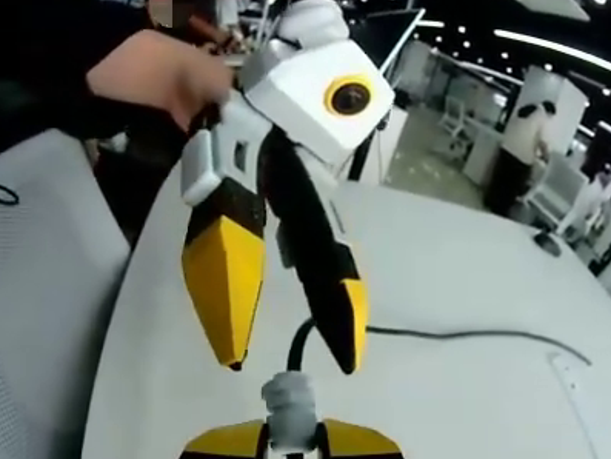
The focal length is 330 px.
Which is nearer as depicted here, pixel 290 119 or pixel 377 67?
pixel 290 119

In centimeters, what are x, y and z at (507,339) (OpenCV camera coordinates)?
(29.0, 14.6, 38.2)

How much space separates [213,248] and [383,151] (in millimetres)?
2045

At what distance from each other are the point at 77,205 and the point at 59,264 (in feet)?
0.224

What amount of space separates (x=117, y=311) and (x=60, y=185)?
5.45 inches

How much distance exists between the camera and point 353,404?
25.6 centimetres

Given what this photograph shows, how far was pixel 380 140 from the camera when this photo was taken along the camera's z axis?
6.484 ft

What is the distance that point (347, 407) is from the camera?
253 millimetres

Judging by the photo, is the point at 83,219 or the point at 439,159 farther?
the point at 439,159

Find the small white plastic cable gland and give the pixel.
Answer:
[291, 408]

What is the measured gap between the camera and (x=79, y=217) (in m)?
0.272

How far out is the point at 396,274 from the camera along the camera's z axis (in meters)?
0.437

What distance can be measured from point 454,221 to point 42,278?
709mm

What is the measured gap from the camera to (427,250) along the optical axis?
0.516 m

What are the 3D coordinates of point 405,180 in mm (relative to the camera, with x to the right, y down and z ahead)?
(973, -483, 3063)

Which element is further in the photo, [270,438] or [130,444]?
[130,444]

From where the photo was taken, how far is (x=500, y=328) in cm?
39.7

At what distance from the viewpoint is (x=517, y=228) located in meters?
0.780
